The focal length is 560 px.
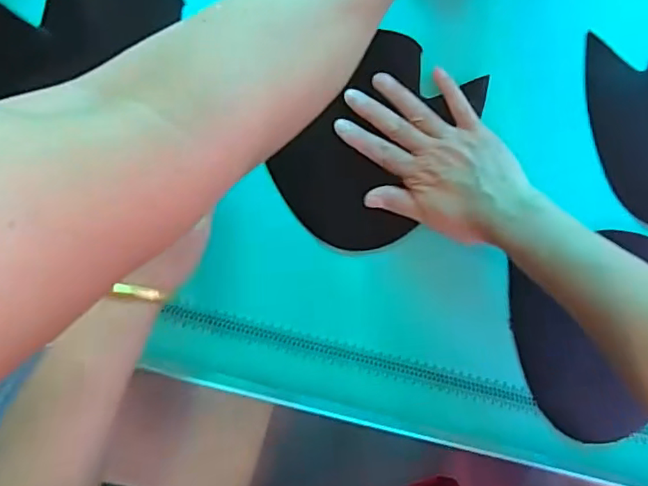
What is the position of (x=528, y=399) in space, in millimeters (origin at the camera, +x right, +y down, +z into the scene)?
(182, 135, 487)

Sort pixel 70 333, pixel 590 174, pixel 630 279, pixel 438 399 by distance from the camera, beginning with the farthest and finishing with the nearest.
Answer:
pixel 438 399 > pixel 590 174 > pixel 70 333 > pixel 630 279

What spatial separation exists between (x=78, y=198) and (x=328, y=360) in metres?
0.344

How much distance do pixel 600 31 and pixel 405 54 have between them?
0.173 m

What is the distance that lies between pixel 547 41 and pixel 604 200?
14.9cm

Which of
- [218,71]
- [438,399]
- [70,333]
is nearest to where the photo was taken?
[218,71]

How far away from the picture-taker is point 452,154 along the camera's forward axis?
1.428 feet

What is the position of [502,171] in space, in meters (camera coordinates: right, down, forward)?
(0.143, -0.057, 0.423)

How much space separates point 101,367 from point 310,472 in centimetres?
25.0

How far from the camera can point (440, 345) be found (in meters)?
0.494

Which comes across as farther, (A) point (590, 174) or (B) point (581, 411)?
(B) point (581, 411)

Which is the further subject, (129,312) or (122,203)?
(129,312)

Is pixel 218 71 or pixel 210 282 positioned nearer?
pixel 218 71

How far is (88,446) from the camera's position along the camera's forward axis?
1.279 ft

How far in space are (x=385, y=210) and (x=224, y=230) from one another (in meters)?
0.134

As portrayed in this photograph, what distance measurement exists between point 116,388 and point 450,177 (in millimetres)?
269

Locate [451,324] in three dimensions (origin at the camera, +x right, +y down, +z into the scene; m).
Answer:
(0.114, 0.070, 0.490)

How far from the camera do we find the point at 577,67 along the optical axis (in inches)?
17.27

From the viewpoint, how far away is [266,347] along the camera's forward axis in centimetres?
49.9

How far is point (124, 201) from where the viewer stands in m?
0.204

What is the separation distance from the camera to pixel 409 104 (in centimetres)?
44.7

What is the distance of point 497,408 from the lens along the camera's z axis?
0.493 meters

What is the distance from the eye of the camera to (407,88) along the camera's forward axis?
17.68 inches
